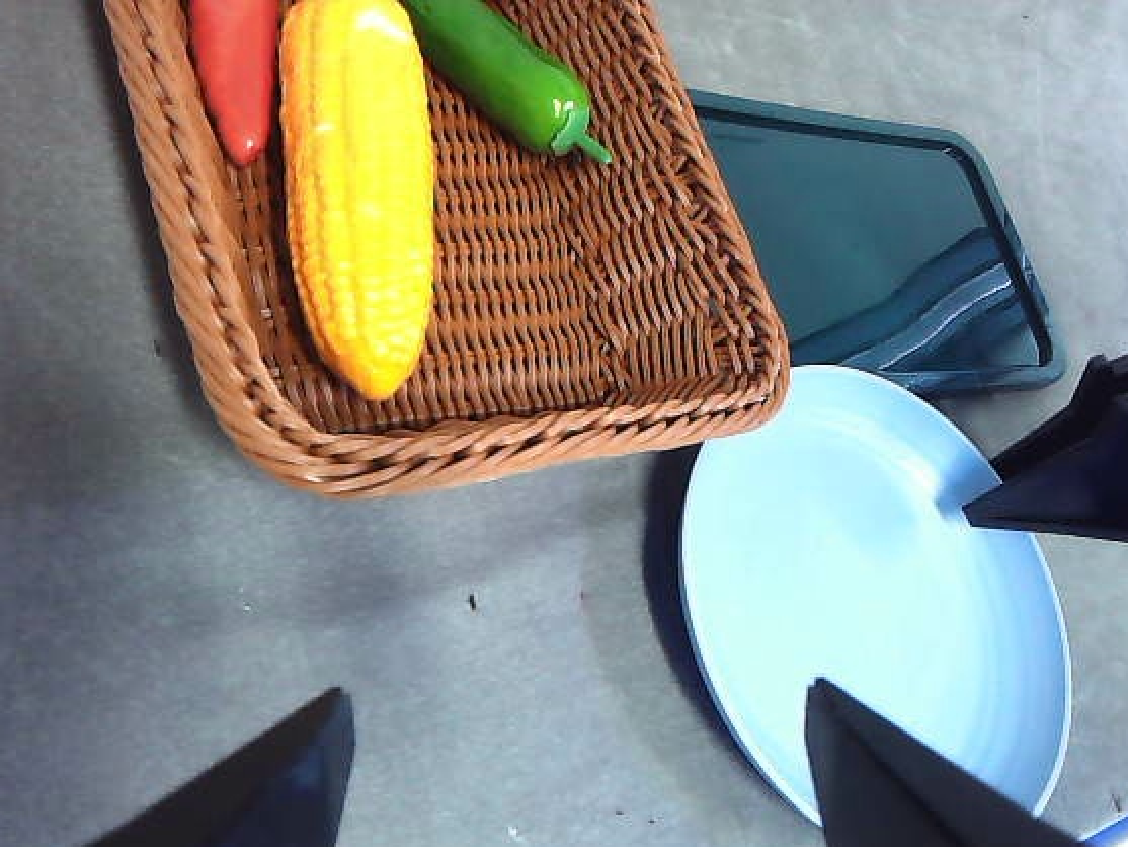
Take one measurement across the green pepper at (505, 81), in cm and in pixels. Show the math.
True size ≈ 3.1 cm
Edges: (483, 110), (535, 45)
Size in the image = √((535 - 483)² + (110 - 45)²) = 83 px
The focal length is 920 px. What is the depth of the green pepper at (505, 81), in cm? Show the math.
Distance from the camera = focal length × true size / size in the image = 920 × 3.1 / 83 = 34.4 cm
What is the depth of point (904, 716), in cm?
37.6
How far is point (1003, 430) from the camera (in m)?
0.483
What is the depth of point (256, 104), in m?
0.293
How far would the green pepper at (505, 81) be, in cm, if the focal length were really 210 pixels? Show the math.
Distance from the camera = focal length × true size / size in the image = 210 × 3.1 / 83 = 7.8 cm
